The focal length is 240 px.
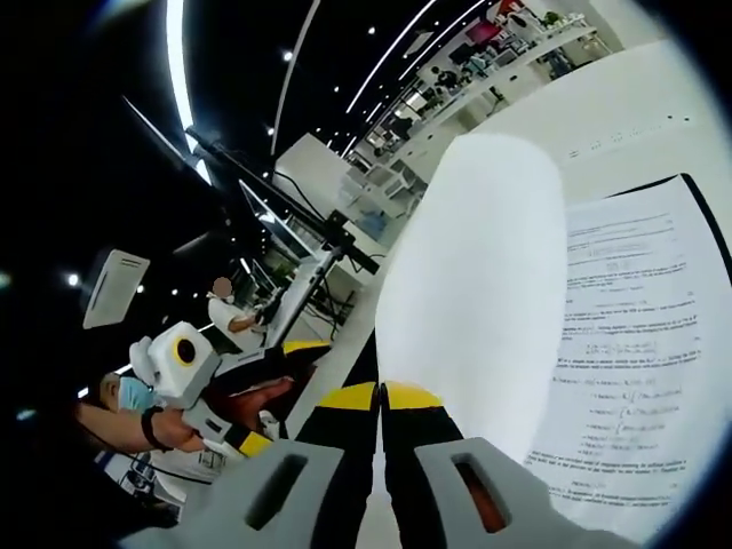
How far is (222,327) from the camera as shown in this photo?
2.009 m

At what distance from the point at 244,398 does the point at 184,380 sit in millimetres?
77

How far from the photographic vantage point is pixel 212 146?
1.567 ft

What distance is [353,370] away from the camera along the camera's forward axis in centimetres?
38.1

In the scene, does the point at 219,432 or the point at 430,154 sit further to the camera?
the point at 430,154

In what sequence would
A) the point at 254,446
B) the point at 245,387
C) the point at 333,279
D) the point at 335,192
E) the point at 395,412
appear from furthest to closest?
1. the point at 335,192
2. the point at 333,279
3. the point at 245,387
4. the point at 254,446
5. the point at 395,412

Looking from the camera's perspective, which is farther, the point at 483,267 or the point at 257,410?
the point at 483,267

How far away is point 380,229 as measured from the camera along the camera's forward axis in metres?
4.069

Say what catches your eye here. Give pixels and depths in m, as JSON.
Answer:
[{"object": "page", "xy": [480, 287], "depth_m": 0.257}]

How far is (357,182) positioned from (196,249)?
2.804m

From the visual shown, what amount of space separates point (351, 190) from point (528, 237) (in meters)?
4.014

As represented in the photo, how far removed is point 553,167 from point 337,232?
0.527 metres

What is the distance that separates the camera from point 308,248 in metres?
0.466

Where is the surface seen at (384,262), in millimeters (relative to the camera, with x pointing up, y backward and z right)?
(44, -609, 24)

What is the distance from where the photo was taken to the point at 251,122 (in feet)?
9.016

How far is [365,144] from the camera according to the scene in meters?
4.813

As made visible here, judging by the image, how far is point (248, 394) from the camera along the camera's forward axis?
8.33 inches

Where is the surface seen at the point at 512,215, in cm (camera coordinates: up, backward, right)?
(8.8, -28.4, 18.7)
